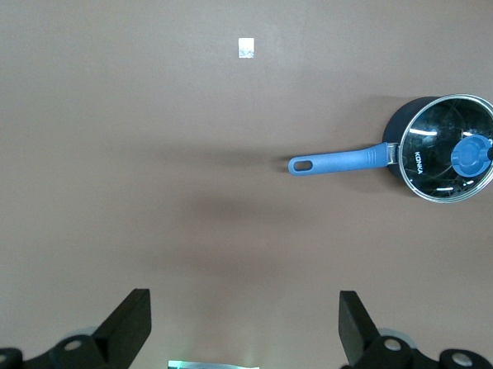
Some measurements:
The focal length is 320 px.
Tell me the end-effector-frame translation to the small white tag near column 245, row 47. Left: 2.5 cm / up: 23.8 cm / forward: 37.8 cm
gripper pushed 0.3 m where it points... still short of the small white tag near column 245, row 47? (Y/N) Y
